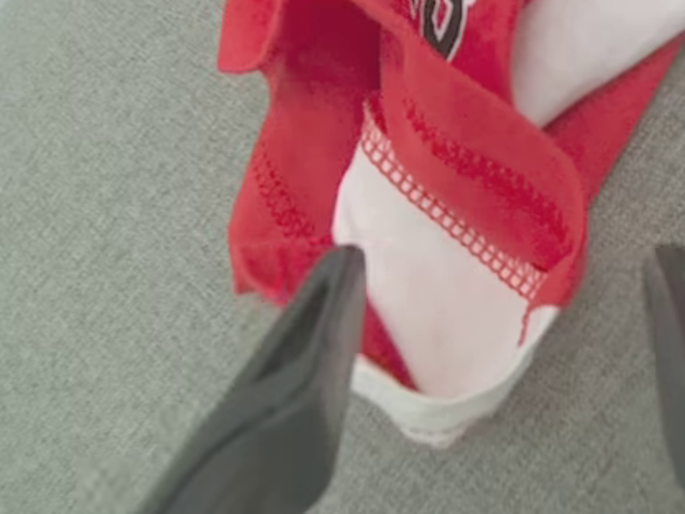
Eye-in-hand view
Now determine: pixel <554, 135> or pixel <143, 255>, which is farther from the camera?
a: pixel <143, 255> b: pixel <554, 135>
a
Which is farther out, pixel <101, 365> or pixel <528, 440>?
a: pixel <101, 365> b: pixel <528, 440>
a
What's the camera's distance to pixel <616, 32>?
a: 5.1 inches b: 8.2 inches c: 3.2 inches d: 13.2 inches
a
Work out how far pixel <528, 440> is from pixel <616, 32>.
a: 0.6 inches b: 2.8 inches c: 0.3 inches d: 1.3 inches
b
